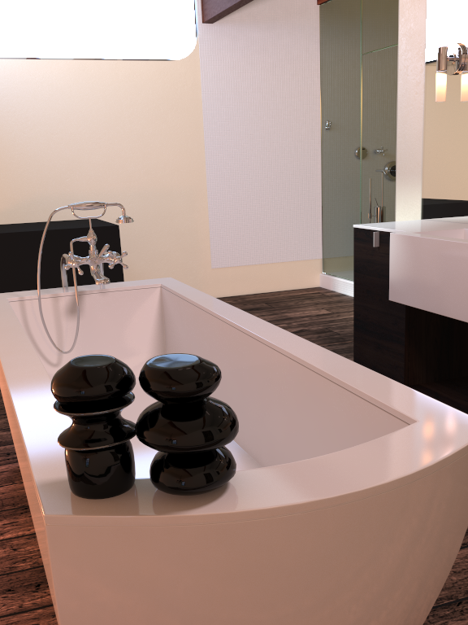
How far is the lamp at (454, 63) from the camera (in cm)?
293.5
